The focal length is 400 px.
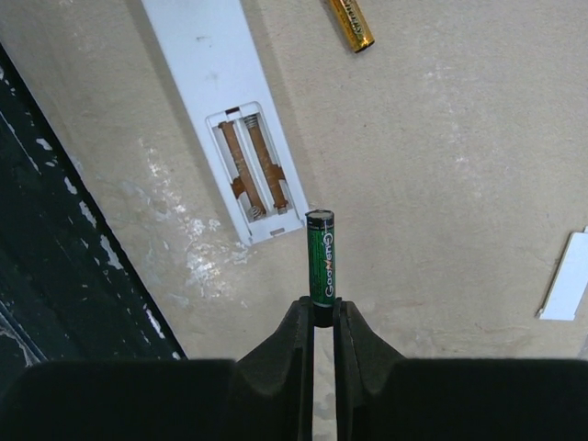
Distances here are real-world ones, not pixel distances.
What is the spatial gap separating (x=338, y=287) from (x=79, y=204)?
137 mm

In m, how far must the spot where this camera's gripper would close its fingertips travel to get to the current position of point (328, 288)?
0.008

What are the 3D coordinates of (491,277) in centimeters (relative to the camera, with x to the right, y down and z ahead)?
(12.0, 3.5, 23.2)

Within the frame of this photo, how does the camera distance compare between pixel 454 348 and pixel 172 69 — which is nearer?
pixel 172 69

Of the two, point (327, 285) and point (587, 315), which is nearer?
point (327, 285)

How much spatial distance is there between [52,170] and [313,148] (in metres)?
0.119

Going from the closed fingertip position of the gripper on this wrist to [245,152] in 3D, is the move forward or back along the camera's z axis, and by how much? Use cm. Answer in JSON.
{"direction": "forward", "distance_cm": 3.2}

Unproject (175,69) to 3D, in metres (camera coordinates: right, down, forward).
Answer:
(-0.046, -0.059, 0.162)

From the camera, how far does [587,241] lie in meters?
0.225

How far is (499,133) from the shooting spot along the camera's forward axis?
20.2 cm

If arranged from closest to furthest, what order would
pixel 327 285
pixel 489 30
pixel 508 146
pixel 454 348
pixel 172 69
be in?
pixel 327 285 → pixel 172 69 → pixel 489 30 → pixel 508 146 → pixel 454 348

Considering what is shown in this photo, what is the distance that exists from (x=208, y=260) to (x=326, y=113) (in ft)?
0.317

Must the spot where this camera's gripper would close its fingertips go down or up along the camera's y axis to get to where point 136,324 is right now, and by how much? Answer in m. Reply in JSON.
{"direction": "down", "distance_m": 0.028}

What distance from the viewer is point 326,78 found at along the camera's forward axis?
18.6 cm

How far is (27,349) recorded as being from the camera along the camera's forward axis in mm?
214

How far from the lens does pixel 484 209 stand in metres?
0.216

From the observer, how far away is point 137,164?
0.194 metres

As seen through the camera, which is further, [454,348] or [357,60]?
[454,348]

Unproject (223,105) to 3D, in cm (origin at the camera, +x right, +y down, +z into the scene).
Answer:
(-2.8, -4.7, 16.7)

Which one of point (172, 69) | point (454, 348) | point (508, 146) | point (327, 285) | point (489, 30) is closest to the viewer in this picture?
point (327, 285)

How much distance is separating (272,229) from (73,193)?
0.094 m

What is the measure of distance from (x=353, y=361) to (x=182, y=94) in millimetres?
130

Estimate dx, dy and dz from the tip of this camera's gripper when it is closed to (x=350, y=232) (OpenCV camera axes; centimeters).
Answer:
(1.9, -2.1, 6.7)

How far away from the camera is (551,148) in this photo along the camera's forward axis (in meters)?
0.207

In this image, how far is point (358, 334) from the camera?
0.095 metres

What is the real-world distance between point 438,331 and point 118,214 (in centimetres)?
19.4

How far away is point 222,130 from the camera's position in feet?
0.569
